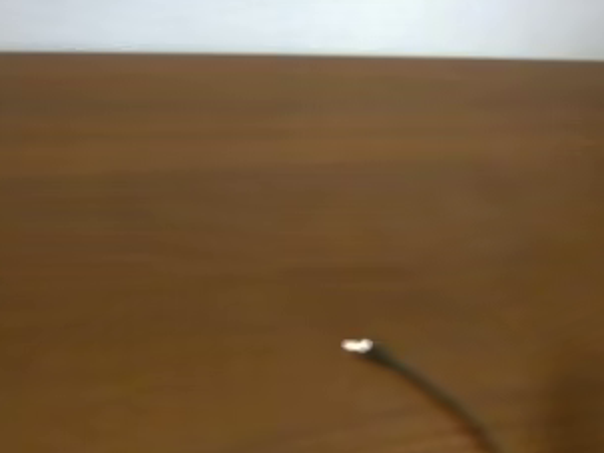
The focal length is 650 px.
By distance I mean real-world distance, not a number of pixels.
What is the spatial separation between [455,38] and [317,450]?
471 mm

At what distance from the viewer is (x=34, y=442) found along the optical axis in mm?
352

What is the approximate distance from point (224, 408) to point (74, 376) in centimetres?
9.3

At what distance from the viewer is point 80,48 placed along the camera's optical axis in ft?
1.902

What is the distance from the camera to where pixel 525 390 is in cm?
45.0

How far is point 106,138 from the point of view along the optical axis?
0.519 m

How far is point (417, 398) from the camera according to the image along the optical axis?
0.426 metres

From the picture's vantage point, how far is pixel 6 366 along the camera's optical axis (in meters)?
0.377

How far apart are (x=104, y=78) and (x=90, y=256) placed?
0.194 m

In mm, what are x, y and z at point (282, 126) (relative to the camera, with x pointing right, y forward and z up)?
(-18, 575, 86)

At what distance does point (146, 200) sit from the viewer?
0.486m

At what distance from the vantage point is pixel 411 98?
0.644 meters

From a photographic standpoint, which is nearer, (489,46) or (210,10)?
(210,10)

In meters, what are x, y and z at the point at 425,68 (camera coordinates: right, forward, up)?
(0.126, 0.683, 0.161)

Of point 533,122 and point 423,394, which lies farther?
point 533,122

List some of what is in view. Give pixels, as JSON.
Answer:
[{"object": "curved strand", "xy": [449, 410]}]

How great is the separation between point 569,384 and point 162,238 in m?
0.310

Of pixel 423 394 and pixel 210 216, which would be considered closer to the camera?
pixel 423 394
